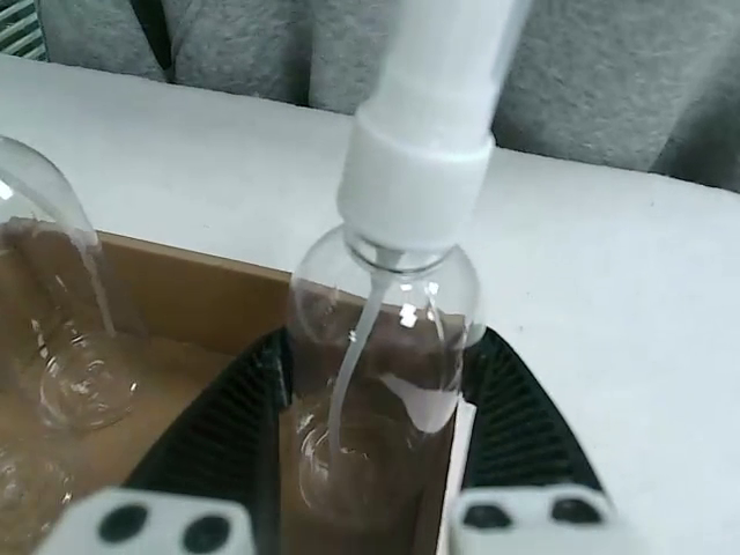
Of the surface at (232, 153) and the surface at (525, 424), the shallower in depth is the surface at (525, 424).
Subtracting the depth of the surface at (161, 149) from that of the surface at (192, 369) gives -0.102 m.
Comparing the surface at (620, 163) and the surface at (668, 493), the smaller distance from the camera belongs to the surface at (668, 493).
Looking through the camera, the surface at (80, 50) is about 0.366 m away.
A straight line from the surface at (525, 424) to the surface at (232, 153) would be 0.269 m long.
